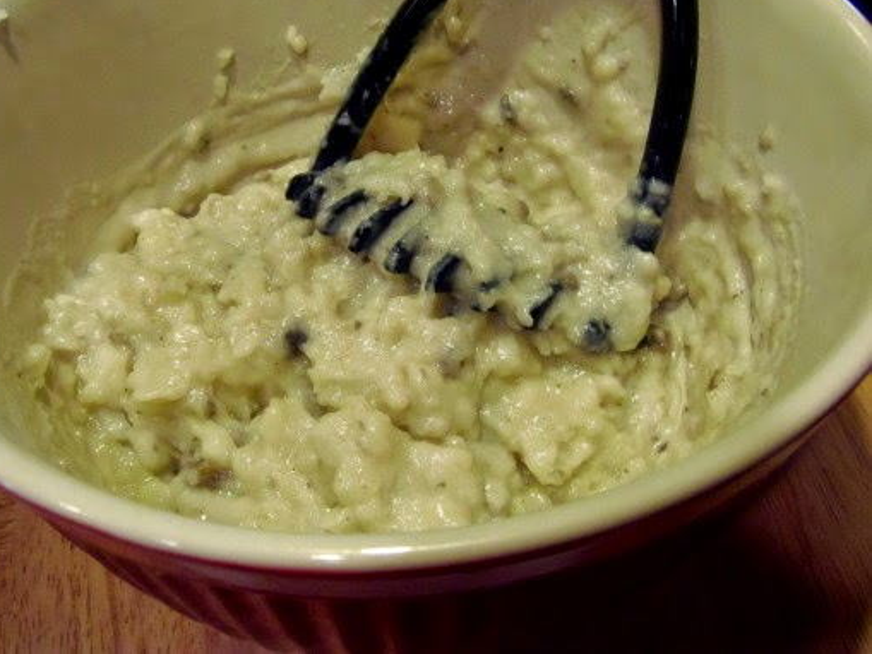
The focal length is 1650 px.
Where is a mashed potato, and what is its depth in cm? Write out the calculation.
Pixel: (396, 360)
Edges: (33, 380), (794, 237)
Apparent size = √((794 − 33)² + (380 − 237)²) = 774 px
True size ≈ 18.0 cm
Distance = focal length × true size ÷ apparent size = 1650 × 18.0 ÷ 774 = 38.4 cm
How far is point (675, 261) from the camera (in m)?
0.405
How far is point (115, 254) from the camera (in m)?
0.412
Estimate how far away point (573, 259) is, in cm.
38.5
